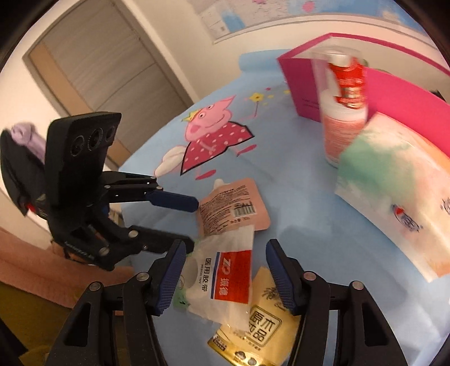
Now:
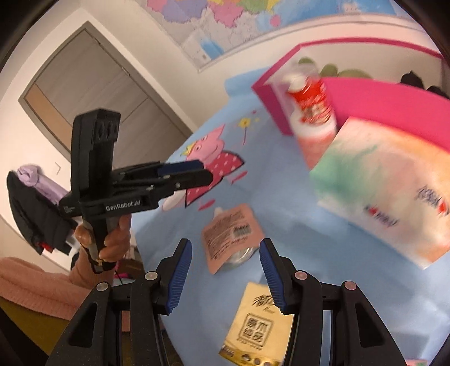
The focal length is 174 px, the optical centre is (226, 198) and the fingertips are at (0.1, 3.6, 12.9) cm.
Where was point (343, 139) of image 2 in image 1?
[375, 130]
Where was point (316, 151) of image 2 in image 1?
[344, 135]
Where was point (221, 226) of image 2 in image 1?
[220, 201]
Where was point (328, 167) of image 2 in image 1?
[358, 155]
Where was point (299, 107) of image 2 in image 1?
[337, 85]
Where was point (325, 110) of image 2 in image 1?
[361, 97]
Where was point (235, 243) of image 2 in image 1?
[235, 223]
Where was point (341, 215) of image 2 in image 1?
[358, 208]
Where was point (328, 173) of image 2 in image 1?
[357, 161]
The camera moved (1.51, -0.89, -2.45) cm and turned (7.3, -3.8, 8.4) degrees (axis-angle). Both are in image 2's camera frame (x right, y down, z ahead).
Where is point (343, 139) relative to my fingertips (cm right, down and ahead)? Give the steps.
Same point in image 1: (375, 130)
Lens distortion: too large to triangulate
Depth by eye ≈ 11.2 cm
Right of the camera ≈ 9.5 cm
Down from the camera ≈ -4.8 cm
Offset = (right, down, depth) − fingertips = (9.5, -4.8, 11.2) − (0.1, 3.6, 12.9) = (9.4, -8.4, -1.7) cm
Between the fingers? no
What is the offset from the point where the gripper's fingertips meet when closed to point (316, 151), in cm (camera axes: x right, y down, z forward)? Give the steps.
Same point in image 1: (344, 135)
Lens distortion: too large to triangulate
Depth by eye ≈ 14.0 cm
Right of the camera ≈ 8.3 cm
Down from the camera ≈ -4.3 cm
Offset = (right, down, depth) − fingertips = (8.3, -4.3, 14.0) − (0.1, 3.6, 12.9) = (8.2, -7.9, 1.1) cm
Between the fingers? no
